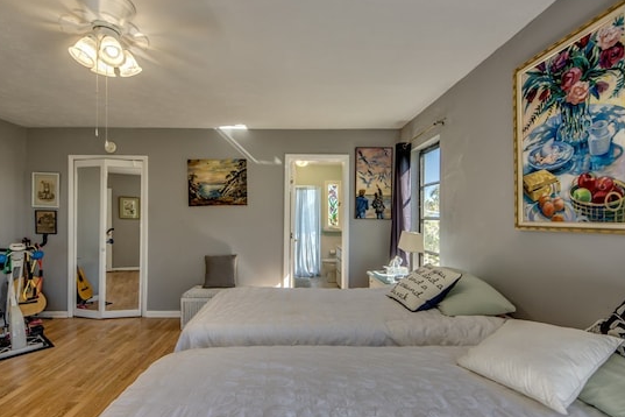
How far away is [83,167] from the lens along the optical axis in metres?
4.03

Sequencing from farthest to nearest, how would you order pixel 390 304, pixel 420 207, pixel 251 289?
1. pixel 420 207
2. pixel 251 289
3. pixel 390 304

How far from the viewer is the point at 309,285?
233 inches

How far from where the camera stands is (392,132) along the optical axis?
4.24 meters

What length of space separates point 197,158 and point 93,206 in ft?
5.11

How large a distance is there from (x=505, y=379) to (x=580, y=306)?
0.73 metres

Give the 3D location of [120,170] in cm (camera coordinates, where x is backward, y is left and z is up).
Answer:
(-405, 269, 53)

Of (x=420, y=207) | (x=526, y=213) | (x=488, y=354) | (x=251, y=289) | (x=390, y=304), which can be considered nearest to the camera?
(x=488, y=354)

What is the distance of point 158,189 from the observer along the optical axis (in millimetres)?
4083

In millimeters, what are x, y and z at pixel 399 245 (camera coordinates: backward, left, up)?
(-3419, -975, -412)

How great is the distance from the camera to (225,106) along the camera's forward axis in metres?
3.22

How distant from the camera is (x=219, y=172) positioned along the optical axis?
4129 millimetres

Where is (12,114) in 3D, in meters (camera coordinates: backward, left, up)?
(-3.40, 3.59, 1.12)

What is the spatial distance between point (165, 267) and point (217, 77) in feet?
9.11

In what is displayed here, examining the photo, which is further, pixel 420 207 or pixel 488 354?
pixel 420 207

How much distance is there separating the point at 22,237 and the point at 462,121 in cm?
554

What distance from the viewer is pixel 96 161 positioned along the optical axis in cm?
401

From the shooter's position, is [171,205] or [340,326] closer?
[340,326]

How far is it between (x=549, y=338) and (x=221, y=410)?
1252mm

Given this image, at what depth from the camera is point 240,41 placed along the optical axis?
6.47 ft

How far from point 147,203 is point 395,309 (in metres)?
3.55

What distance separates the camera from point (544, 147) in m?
1.73

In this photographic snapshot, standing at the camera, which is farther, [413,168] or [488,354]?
[413,168]
